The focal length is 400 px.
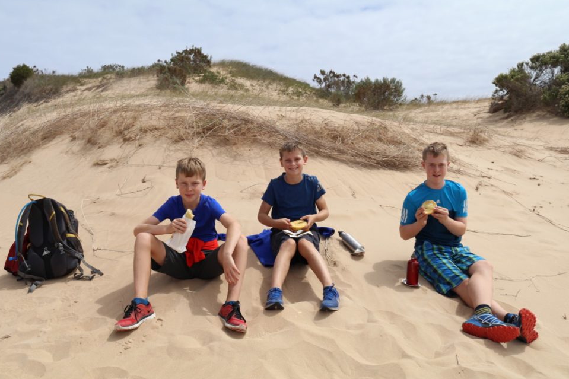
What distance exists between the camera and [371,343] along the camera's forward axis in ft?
8.56

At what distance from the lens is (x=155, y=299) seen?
10.3ft

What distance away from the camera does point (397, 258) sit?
13.8 feet

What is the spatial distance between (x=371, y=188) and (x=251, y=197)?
1.95 meters

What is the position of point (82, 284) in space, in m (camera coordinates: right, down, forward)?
(-1.80, 0.85, 3.55)

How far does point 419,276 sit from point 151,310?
2.31 meters

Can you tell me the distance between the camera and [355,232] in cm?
484

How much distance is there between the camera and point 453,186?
143 inches

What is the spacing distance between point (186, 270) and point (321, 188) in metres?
1.45

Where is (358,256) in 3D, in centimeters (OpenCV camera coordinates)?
(77, 69, 414)

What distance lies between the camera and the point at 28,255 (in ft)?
11.9

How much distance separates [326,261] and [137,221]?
2621 mm

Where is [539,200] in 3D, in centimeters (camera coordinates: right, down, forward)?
(408, 17, 645)

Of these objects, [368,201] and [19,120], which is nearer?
[368,201]

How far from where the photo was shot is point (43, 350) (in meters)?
2.53

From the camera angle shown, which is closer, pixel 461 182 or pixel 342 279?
pixel 342 279

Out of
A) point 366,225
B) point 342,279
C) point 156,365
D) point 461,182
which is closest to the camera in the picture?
point 156,365

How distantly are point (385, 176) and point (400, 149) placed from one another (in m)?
1.06

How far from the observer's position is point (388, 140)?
8048 millimetres

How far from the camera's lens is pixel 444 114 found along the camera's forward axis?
15675 mm

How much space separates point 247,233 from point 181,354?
2.24 m

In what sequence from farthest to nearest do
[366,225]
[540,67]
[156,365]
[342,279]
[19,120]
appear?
1. [540,67]
2. [19,120]
3. [366,225]
4. [342,279]
5. [156,365]
